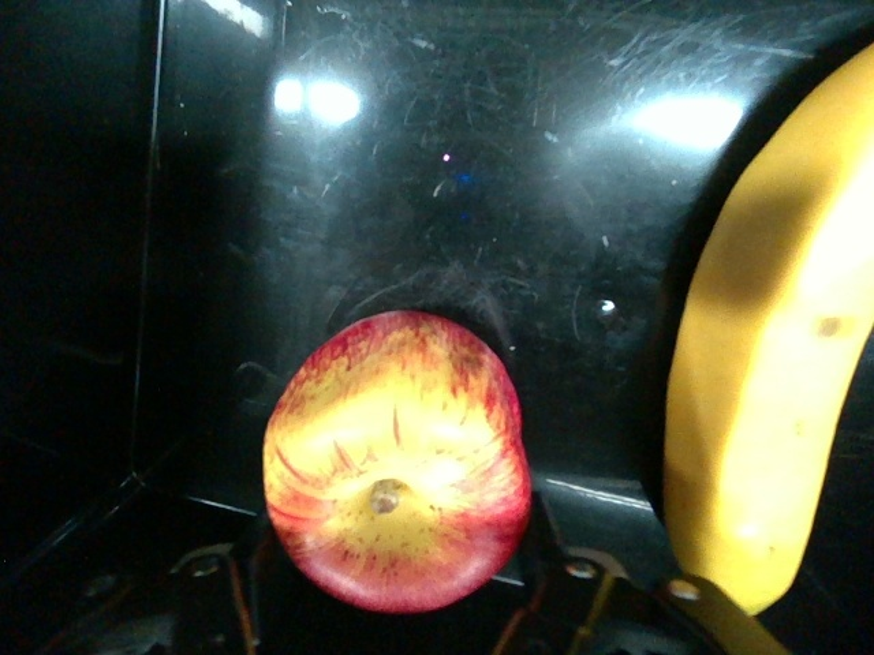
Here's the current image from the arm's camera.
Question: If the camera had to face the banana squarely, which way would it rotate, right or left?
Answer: right

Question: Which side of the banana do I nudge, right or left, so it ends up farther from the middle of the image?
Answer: left

